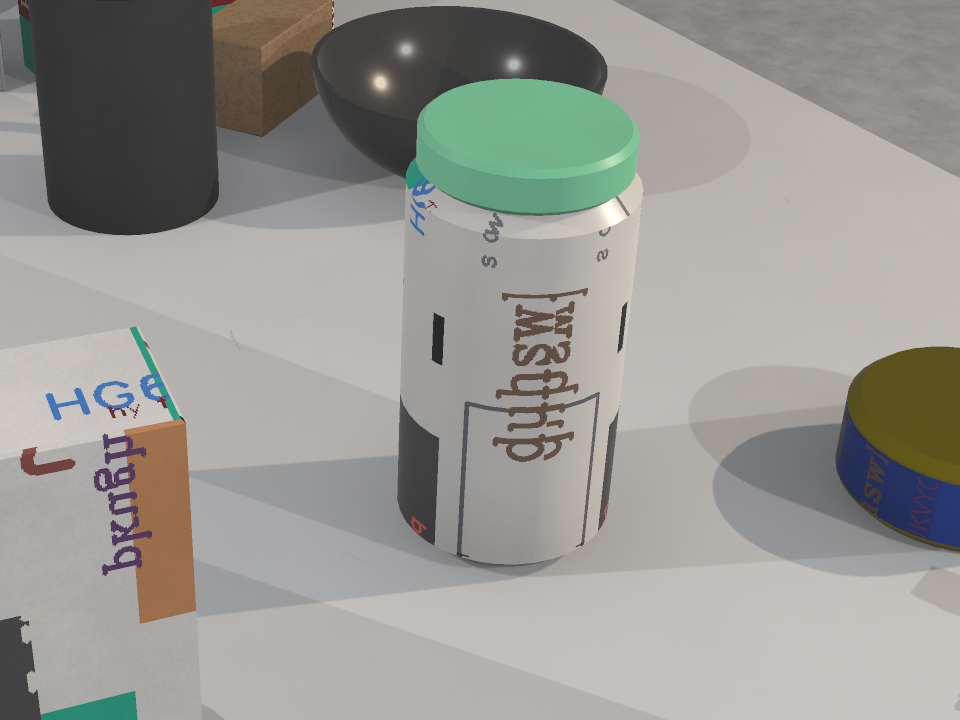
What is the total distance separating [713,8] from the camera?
3.144m

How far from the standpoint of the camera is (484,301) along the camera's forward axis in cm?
51.0

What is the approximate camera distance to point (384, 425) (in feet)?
2.087

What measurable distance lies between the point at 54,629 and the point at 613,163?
22.0 cm

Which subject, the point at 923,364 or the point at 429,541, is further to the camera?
the point at 923,364

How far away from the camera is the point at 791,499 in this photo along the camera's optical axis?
0.610 meters

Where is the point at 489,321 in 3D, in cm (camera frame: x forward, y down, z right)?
(51.4, -1.2, 0.3)

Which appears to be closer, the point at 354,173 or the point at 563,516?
the point at 563,516

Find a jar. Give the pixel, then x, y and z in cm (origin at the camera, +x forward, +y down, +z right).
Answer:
[515, 317], at (51.1, -1.3, 1.1)

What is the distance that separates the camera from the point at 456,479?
54.9cm

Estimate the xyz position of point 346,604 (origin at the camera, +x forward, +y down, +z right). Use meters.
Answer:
(0.552, 0.079, -0.043)

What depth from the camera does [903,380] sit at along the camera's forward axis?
61.4 cm

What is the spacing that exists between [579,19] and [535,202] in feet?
1.674

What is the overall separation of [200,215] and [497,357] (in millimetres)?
281

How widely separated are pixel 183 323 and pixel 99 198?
86 mm

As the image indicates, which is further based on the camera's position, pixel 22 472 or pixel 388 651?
pixel 388 651

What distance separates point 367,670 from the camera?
0.527 metres

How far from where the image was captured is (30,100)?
33.67 inches
